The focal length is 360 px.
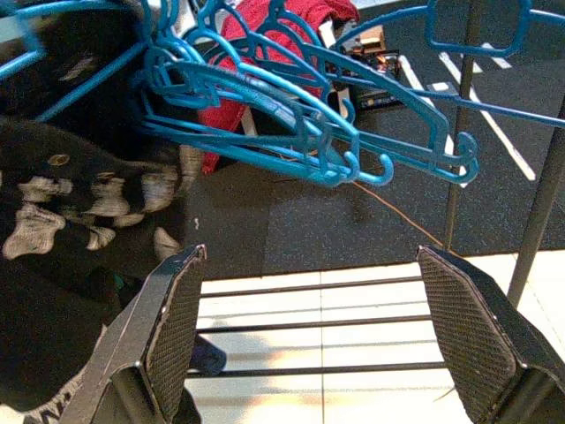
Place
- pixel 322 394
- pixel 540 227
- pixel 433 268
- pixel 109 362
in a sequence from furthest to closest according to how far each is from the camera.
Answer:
pixel 322 394, pixel 540 227, pixel 433 268, pixel 109 362

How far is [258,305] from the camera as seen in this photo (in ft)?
3.209

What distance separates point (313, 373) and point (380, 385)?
0.147 meters

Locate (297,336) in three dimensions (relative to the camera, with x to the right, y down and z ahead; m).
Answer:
(0.040, 0.317, 0.899)

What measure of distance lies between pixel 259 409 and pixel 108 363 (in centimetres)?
84.3

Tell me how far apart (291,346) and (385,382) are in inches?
8.95

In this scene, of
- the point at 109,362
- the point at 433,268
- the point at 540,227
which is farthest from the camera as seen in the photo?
the point at 540,227

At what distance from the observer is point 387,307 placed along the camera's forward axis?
898 millimetres

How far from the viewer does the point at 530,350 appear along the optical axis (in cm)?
6.8

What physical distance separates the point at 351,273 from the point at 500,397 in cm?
93.2

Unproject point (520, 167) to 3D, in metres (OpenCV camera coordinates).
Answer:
(0.751, -0.131, 1.130)

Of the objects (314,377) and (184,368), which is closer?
(184,368)

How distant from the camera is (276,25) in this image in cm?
27.8

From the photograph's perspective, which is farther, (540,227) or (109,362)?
(540,227)

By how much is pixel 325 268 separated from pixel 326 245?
0.084 m

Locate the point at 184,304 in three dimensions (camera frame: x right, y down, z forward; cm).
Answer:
(-2.3, 2.3, 8.7)

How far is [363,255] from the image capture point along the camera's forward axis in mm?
1010

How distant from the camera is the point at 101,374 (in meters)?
0.067

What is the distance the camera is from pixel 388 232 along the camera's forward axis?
1.055m

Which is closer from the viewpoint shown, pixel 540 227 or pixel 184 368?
pixel 184 368

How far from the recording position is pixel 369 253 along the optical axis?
1.014 m

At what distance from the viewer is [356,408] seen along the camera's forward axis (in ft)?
2.507
